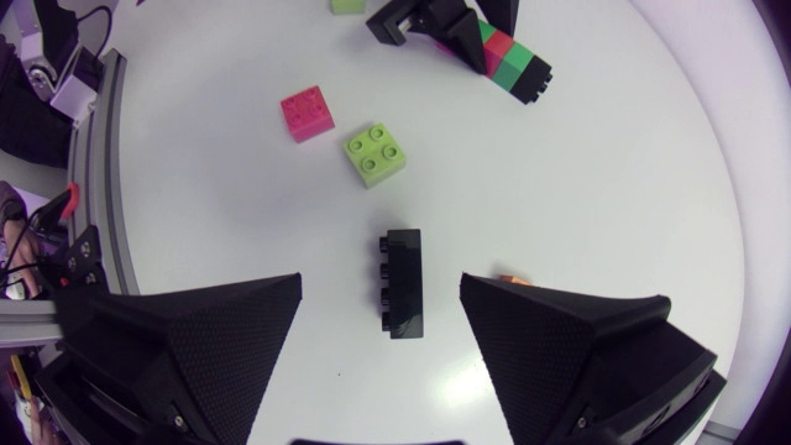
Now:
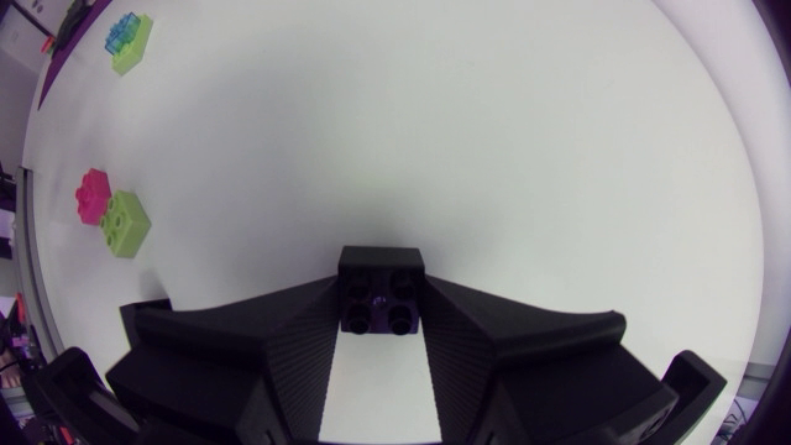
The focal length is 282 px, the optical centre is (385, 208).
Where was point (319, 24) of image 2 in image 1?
hidden
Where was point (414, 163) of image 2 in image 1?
[593, 191]
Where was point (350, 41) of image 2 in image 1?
[565, 100]
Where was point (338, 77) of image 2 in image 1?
[561, 122]
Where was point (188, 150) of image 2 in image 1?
[455, 121]
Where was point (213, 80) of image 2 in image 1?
[472, 77]
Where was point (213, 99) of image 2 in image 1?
[476, 92]
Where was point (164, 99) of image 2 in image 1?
[417, 65]
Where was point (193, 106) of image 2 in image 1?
[456, 88]
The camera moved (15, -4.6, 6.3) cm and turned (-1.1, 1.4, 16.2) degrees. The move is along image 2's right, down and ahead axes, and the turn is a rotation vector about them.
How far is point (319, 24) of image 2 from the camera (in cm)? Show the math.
Same point in image 1: hidden, so can't triangulate
Estimated depth ≈ 15.2 cm
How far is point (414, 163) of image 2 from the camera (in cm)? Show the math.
Same point in image 1: (593, 191)
Lens distortion: too large to triangulate
Estimated depth ≈ 13.6 cm
